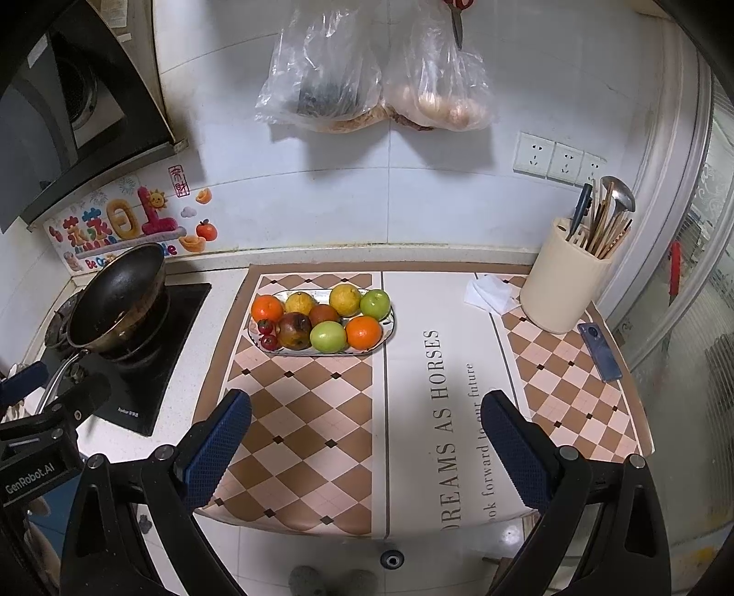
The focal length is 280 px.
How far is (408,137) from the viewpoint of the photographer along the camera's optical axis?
0.463 m

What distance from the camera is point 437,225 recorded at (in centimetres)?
61.4

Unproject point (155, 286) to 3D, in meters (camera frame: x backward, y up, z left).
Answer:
(-0.446, 0.050, 0.414)

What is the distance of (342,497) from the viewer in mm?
338

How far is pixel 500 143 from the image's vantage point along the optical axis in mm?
450

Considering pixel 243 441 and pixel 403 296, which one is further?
pixel 403 296

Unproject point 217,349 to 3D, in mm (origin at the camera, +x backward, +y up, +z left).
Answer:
(-513, -76, 297)

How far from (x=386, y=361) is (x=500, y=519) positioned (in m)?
0.335

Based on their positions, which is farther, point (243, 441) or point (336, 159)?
point (336, 159)

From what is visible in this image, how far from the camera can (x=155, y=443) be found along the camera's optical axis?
36.9cm

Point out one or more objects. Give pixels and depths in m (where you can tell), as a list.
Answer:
- phone (599, 350): 0.467 m
- black wok (118, 295)
- oval plate (390, 329): 0.510 m
- dark mottled fruit (294, 330): 0.462 m
- cream utensil holder (562, 282): 0.438 m

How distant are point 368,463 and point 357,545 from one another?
0.806 meters

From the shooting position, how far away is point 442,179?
52.8 centimetres

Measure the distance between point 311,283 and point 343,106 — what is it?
1.286ft

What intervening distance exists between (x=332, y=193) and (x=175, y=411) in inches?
21.16

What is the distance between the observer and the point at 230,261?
0.672 m

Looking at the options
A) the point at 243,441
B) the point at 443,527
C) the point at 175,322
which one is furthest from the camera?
the point at 175,322

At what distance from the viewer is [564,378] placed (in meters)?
0.444
